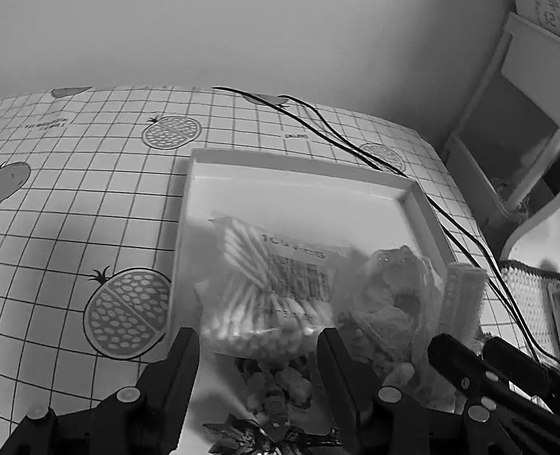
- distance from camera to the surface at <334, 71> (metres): 0.44
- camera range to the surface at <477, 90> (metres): 0.44
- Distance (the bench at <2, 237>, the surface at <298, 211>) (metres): 0.27
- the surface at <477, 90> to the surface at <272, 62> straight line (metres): 0.36
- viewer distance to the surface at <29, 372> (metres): 0.14
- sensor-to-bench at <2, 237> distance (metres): 0.19
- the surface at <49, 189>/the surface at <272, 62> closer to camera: surface at <49, 189>
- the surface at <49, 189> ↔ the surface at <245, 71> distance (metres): 0.32
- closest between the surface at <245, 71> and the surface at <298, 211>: surface at <298, 211>
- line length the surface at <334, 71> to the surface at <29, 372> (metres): 0.52
